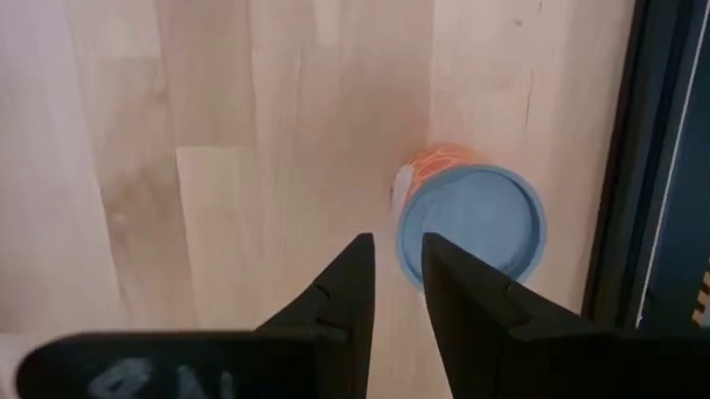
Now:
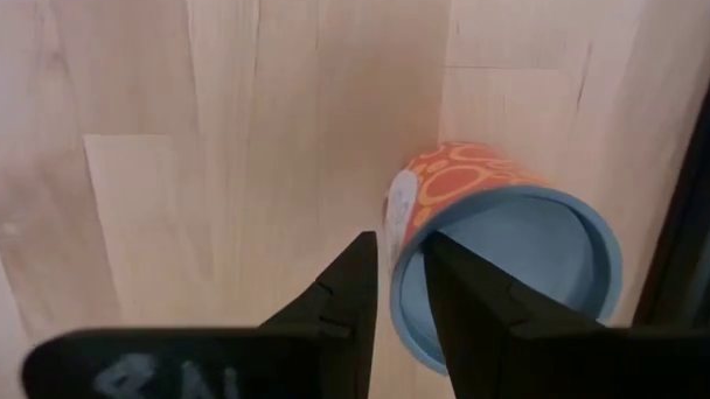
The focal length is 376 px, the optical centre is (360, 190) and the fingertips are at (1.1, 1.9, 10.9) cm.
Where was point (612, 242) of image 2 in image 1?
[538, 202]
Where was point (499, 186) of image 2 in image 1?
[463, 165]
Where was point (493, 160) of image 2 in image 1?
[463, 153]
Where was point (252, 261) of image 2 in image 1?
[292, 240]
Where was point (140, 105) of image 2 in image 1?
[217, 126]
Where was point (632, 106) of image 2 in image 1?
[566, 117]
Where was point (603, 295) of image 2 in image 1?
[532, 253]
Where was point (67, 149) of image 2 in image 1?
[163, 159]
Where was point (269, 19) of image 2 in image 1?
[308, 65]
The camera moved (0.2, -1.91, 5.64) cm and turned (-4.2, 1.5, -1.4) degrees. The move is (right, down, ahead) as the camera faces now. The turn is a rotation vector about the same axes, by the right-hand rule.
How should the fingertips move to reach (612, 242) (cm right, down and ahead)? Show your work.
Same point in image 1: (538, 202)
Lens distortion: small
With the camera's turn undone = (538, 202) rotated by (4.2, -1.5, 1.4) degrees = (526, 179)
Shift in x = 526 - 612 = -86 px
Pixels from centre = 526 - 360 = 166 px
Depth = (focal length * move right - pixels from centre * move ahead) / shift = (376 * 0.2 - 166 * 5.64) / (-86) = (75.2 - 936.24) / (-86) = -861.04 / (-86) = 10.0 cm
Right of the camera = (x - centre x) * depth / focal length = (612 - 360) * 10.0 / 376 = 6.7 cm
Down from the camera = (y - centre y) * depth / focal length = (242 - 190) * 10.0 / 376 = 1.4 cm
Offset = (right, down, depth) - fingertips = (6.7, 1.4, 10.0) - (1.1, 1.9, 10.9) = (5.6, -0.5, -0.9) cm
Would closing now pinch that exact spot? no
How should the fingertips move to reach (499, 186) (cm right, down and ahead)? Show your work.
Same point in image 1: (463, 165)
Lens distortion: small
With the camera's turn undone = (463, 165) rotated by (4.2, -1.5, 1.4) degrees = (454, 140)
Shift in y = 140 - 186 = -46 px
Pixels from centre = 140 - 190 = -50 px
Depth = (focal length * move down - pixels from centre * move ahead) / shift = (376 * (-1.91) - (-50) * 5.64) / (-46) = (-718.16 - (-282)) / (-46) = -436.16 / (-46) = 9.5 cm
Right of the camera = (x - centre x) * depth / focal length = (499 - 360) * 9.5 / 376 = 3.5 cm
Down from the camera = (y - centre y) * depth / focal length = (186 - 190) * 9.5 / 376 = -0.1 cm
Offset = (right, down, depth) - fingertips = (3.5, -0.1, 9.5) - (1.1, 1.9, 10.9) = (2.4, -2.0, -1.4) cm
Would closing now pinch that exact spot? no
